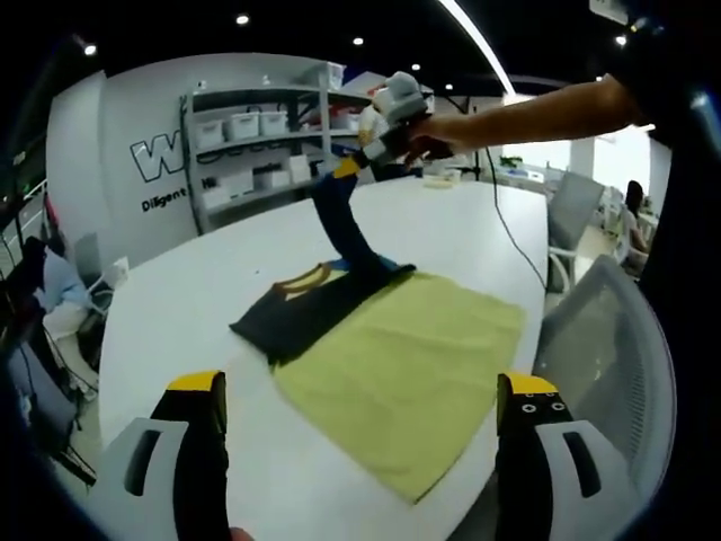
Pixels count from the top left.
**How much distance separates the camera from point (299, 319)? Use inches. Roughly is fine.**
Roughly 15 in.

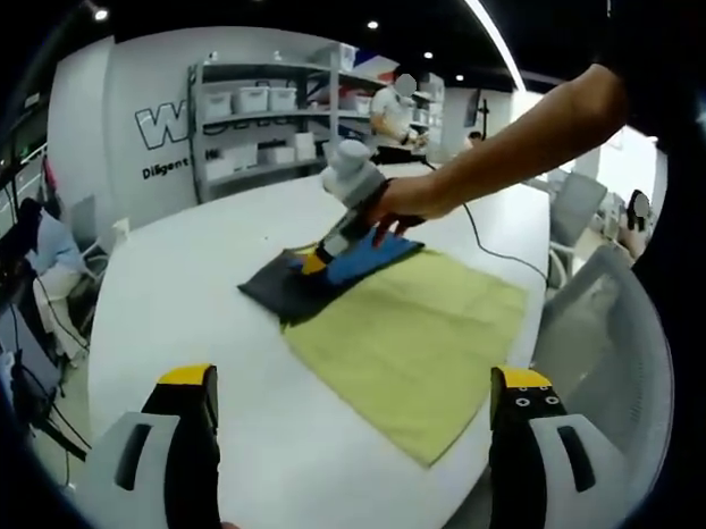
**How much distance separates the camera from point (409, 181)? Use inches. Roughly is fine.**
Roughly 12 in.

